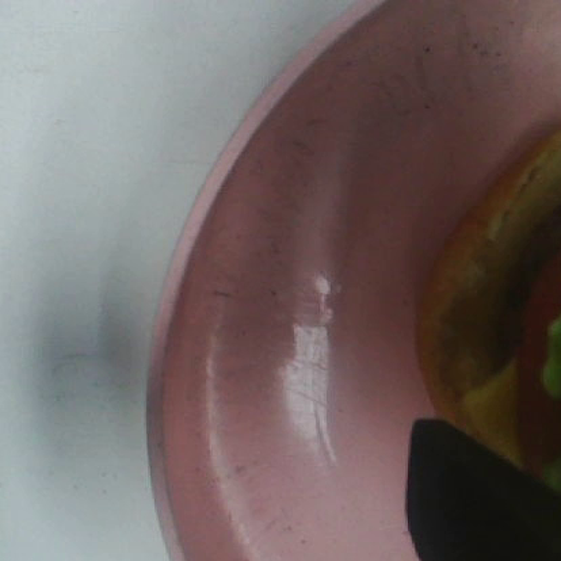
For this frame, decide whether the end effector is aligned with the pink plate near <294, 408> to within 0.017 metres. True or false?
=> False.
